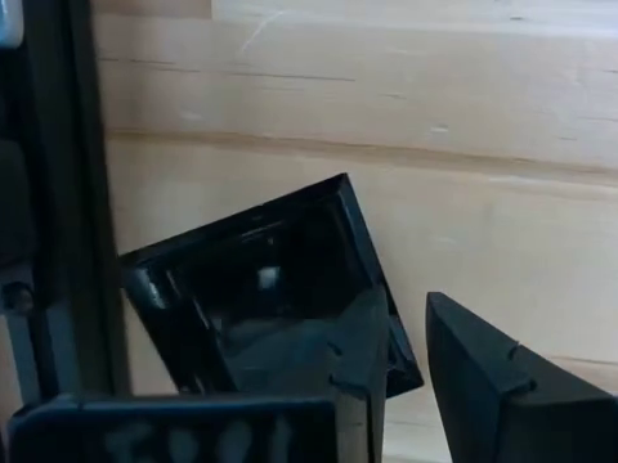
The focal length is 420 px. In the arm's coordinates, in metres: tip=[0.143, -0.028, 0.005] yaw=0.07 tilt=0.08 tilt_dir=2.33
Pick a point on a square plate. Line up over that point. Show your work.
Square plate: pixel (263, 278)
Spot straight below the gripper: (406, 285)
Gap right in the picture ≈ -0.041 m
Gap up in the picture ≈ 0.005 m
Picture right, in the arm's axes = (cos(yaw), sin(yaw)) = (cos(0.07), sin(0.07)) = (0.998, 0.070)
Picture up, in the arm's axes = (-sin(yaw), cos(yaw)) = (-0.070, 0.998)
Move = gap right × picture right + gap up × picture up = -0.041 × (0.998, 0.070) + 0.005 × (-0.070, 0.998) = (-0.041, 0.002) m
Goal = tip + move = (0.143, -0.028) + (-0.041, 0.002) = (0.102, -0.026) m
Length of the move = √((-0.041)² + 0.002²) = 0.041 m
Lined up before the move (within 0.02 m)? 0.041 ≥ 0.02, so no
